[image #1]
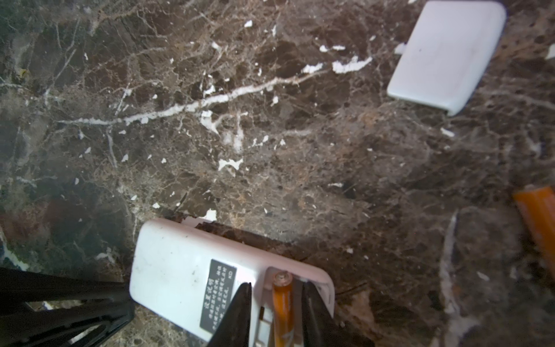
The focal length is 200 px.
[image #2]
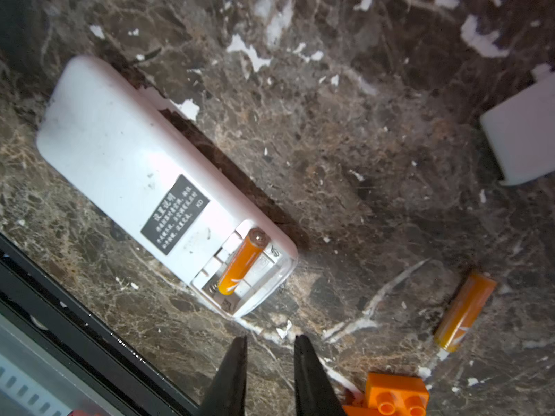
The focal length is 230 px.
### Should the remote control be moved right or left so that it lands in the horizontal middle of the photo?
right

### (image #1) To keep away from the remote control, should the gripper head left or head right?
right

